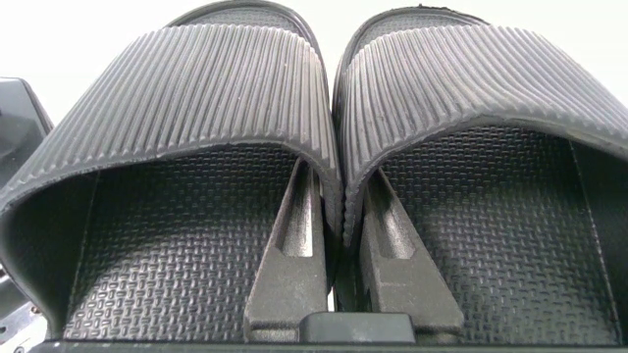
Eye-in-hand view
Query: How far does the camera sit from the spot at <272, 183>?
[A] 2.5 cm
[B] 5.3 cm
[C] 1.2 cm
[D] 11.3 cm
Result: [D]
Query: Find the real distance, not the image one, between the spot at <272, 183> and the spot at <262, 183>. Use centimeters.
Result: 0.3 cm.
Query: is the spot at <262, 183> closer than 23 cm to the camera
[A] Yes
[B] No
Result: [A]
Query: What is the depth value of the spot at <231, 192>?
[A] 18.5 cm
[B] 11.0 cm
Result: [B]
